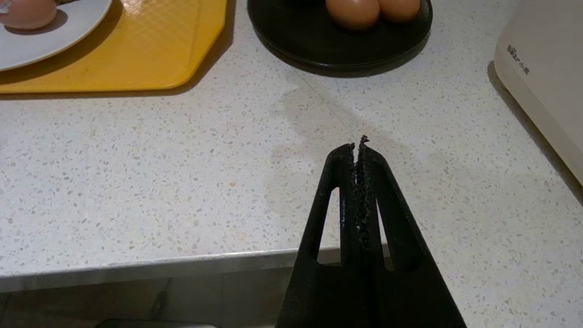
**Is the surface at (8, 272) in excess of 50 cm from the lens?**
Nope

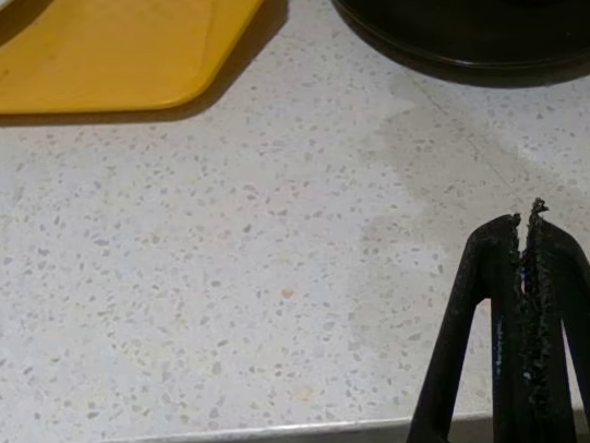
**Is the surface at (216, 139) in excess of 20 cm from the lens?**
Yep

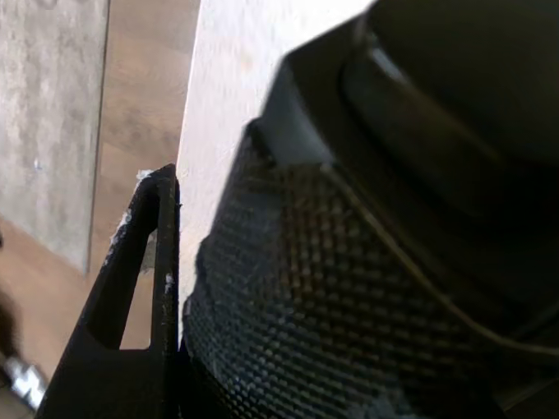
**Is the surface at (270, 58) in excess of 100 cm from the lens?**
Nope

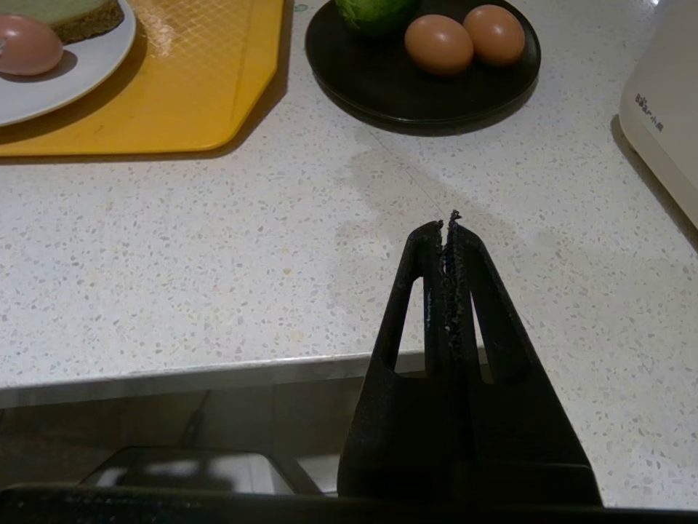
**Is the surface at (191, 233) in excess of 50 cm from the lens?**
Nope

